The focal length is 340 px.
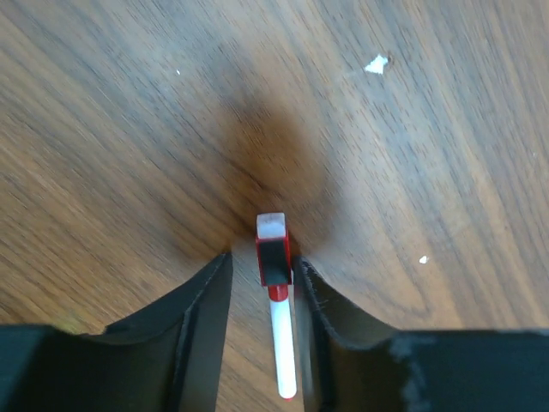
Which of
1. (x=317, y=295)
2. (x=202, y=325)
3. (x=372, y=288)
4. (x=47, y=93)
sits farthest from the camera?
(x=372, y=288)

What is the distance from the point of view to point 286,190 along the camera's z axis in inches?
5.36

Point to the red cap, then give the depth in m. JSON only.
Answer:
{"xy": [274, 259], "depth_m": 0.135}

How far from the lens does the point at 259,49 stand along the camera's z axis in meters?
0.114

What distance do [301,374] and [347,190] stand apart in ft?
0.316

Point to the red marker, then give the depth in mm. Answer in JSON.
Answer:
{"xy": [282, 352], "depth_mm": 167}

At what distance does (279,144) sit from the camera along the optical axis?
0.420ft

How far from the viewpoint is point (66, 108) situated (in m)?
0.122

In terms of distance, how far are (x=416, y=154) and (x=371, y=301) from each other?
7.4 centimetres

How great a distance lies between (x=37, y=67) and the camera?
0.379 feet

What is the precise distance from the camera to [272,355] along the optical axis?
176 millimetres

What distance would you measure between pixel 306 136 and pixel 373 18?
0.146ft

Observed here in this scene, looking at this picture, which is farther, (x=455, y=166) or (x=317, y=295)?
(x=455, y=166)

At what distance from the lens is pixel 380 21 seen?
0.110 m

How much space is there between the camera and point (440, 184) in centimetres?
13.6

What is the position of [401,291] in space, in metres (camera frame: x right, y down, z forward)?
(0.058, 0.039, 0.159)

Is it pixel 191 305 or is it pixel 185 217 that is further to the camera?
pixel 185 217

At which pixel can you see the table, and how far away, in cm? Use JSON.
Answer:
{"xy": [129, 129], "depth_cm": 12.5}

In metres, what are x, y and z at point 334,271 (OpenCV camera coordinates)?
(0.025, 0.029, 0.153)

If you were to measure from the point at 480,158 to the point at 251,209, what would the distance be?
0.307 ft
